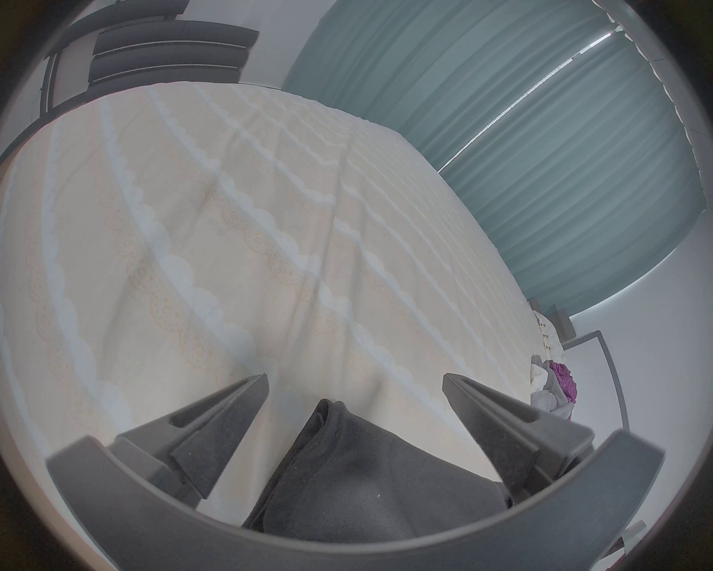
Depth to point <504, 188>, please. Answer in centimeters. 103.1 cm
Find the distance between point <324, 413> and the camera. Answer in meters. 0.103 m
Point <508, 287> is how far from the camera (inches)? 26.5 in
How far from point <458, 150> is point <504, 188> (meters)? 0.413 m
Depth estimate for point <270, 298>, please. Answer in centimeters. 12.4 cm
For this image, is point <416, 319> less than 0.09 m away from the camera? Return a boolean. False
